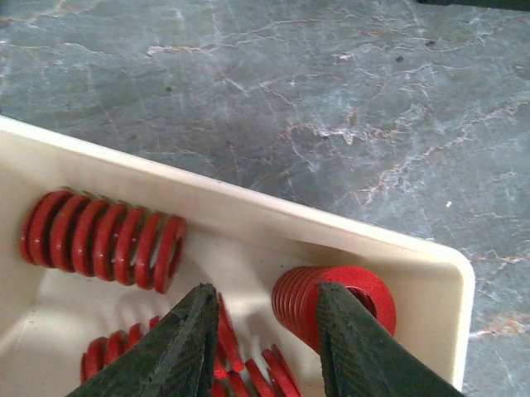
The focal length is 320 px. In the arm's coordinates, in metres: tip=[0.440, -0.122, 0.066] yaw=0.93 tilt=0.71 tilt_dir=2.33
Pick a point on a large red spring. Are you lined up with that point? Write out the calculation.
Large red spring: pixel (84, 235)
Where the gripper would land if lowered vertically: (257, 305)
Gap right in the picture: about -0.064 m
Gap up in the picture: about 0.025 m
Picture right, in the arm's axes = (cos(yaw), sin(yaw)) = (cos(0.93), sin(0.93)) = (0.598, 0.802)
Picture up, in the arm's axes = (-sin(yaw), cos(yaw)) = (-0.802, 0.598)
Move = gap right * picture right + gap up * picture up = -0.064 * (0.598, 0.802) + 0.025 * (-0.802, 0.598) = (-0.058, -0.036) m
New position = tip + move = (0.440, -0.122) + (-0.058, -0.036) = (0.382, -0.158) m
Length of the move = sqrt((-0.058)^2 + (-0.036)^2) = 0.068 m
Lined up (within 0.02 m)? 0.068 >= 0.02, so no
